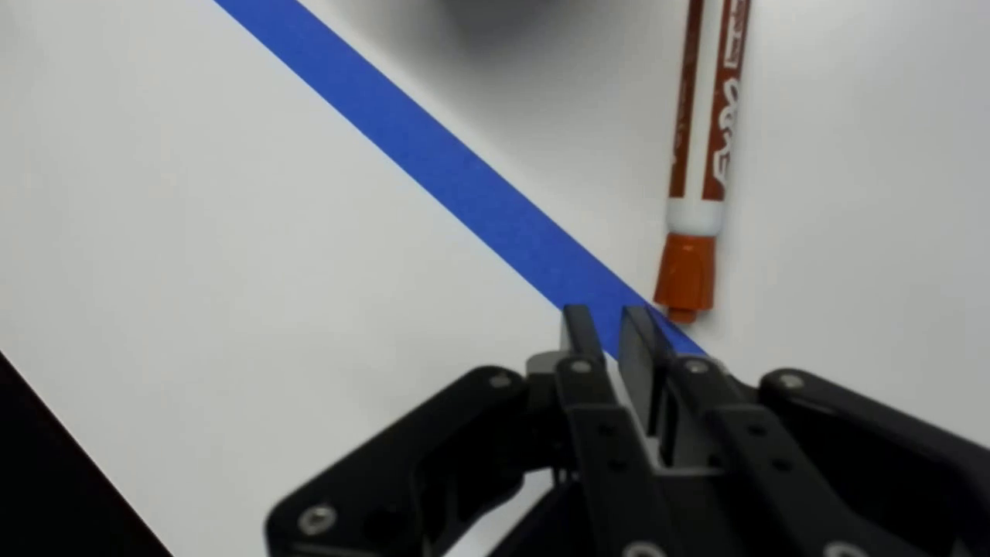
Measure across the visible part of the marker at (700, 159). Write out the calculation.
Real size ≈ 1.7 cm
Edge pixels: (674, 156), (729, 163)
Size in pixels = sqrt((729 - 674)^2 + (163 - 156)^2) = 55 px
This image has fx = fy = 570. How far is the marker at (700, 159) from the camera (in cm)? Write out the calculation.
Depth = focal length * real size / size in pixels = 570 * 1.7 / 55 = 17.6 cm
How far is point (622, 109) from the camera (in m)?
0.196
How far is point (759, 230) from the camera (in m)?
0.186
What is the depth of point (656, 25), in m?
0.189
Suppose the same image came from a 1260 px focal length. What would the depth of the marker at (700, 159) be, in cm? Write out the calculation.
Depth = focal length * real size / size in pixels = 1260 * 1.7 / 55 = 38.9 cm
